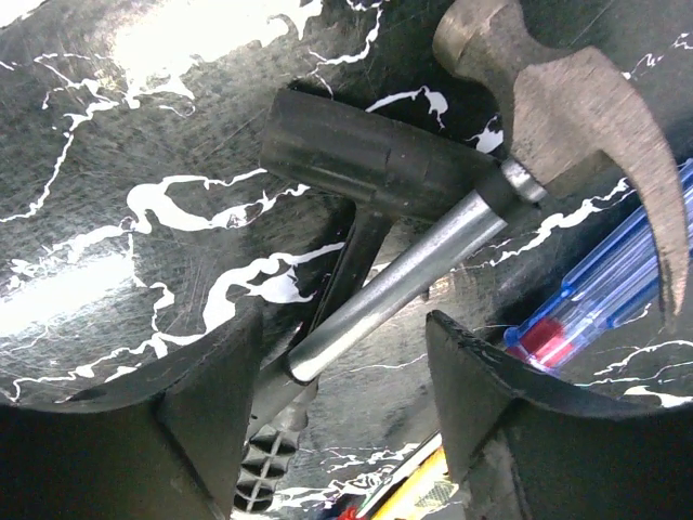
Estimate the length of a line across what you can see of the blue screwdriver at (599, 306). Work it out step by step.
Physical size ≈ 2.3 cm
Edge pixels: (569, 273), (618, 326)
Size in pixels = √((618 − 569)² + (326 − 273)²) = 72 px
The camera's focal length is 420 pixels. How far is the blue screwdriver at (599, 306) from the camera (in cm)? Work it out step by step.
Distance from the camera = focal length × physical size / size in pixels = 420 × 2.3 / 72 = 13.4 cm
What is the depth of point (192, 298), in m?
0.15
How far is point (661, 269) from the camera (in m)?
0.08
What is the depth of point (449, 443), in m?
0.12
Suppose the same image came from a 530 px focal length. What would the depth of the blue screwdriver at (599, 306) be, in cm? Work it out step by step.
Distance from the camera = focal length × physical size / size in pixels = 530 × 2.3 / 72 = 16.9 cm
